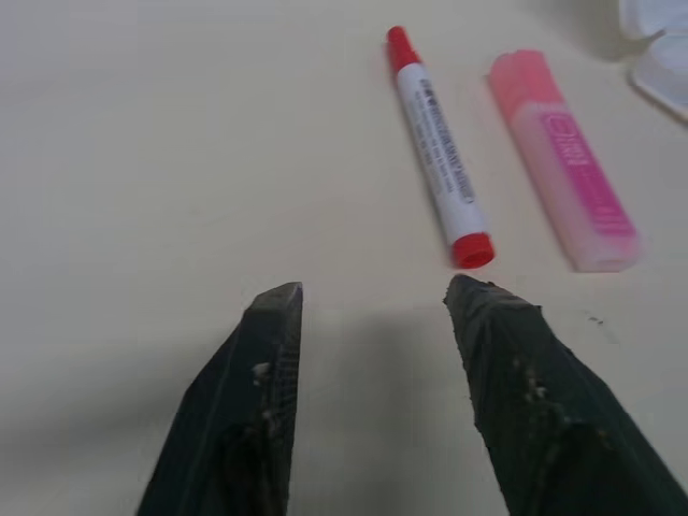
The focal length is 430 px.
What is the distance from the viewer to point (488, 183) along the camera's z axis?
0.165 meters

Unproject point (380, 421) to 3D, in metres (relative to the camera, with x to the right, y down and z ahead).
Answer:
(0.009, 0.040, 0.106)

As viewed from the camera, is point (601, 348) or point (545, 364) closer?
point (545, 364)

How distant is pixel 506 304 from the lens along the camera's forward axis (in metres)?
0.079

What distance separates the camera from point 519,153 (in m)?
0.176

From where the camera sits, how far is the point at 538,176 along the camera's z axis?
0.539 feet

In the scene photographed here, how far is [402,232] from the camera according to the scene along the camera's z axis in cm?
14.7

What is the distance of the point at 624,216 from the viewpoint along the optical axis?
14.6 cm

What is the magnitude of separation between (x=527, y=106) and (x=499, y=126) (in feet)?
0.044

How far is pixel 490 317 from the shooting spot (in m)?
0.077

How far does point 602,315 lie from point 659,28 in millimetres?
149

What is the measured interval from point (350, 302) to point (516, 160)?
0.099 meters

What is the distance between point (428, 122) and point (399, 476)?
12.1 centimetres

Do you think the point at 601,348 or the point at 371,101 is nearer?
the point at 601,348

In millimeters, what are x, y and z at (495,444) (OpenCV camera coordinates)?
(27, 34, 77)

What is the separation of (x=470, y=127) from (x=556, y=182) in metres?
0.044

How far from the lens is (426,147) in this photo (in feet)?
0.514

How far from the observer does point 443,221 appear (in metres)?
0.144

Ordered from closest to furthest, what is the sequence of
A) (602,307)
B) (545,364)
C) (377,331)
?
(545,364), (377,331), (602,307)

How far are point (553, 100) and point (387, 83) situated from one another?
6.9 cm

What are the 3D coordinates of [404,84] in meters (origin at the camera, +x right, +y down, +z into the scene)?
(0.025, -0.073, 0.175)

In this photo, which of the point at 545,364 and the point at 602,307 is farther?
the point at 602,307

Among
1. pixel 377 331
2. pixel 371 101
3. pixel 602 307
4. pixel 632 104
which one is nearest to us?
pixel 377 331
